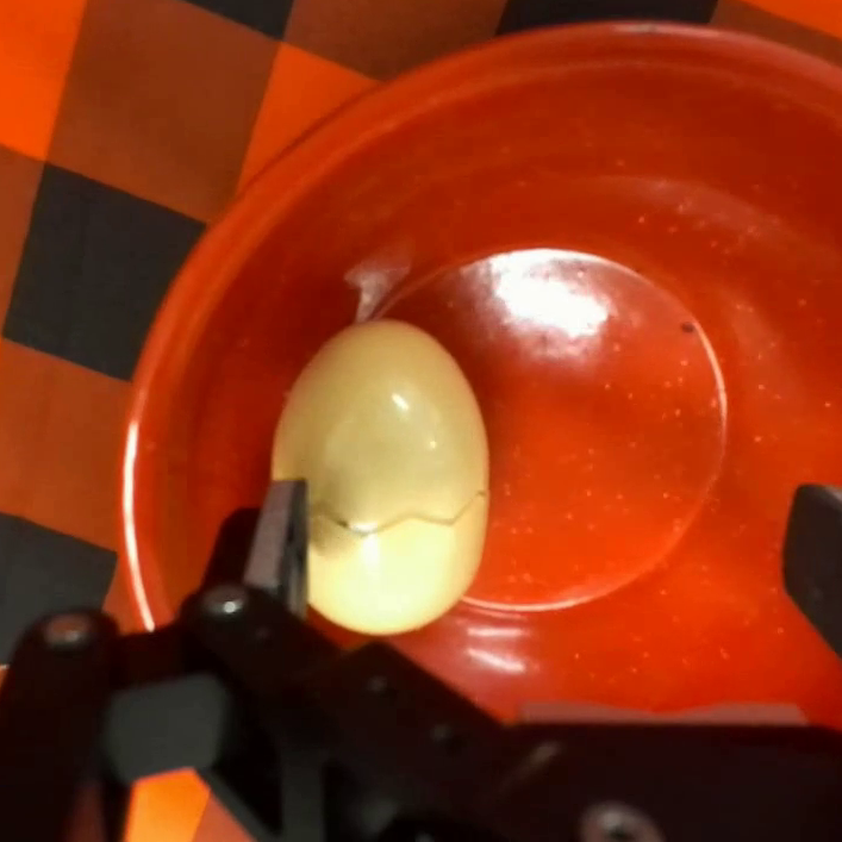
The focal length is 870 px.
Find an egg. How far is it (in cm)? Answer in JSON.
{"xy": [380, 438], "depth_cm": 16.4}
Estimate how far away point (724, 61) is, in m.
0.13
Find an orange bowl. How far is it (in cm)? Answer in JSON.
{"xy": [713, 266], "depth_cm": 18.5}
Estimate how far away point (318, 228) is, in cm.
15.5
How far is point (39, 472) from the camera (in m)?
0.21
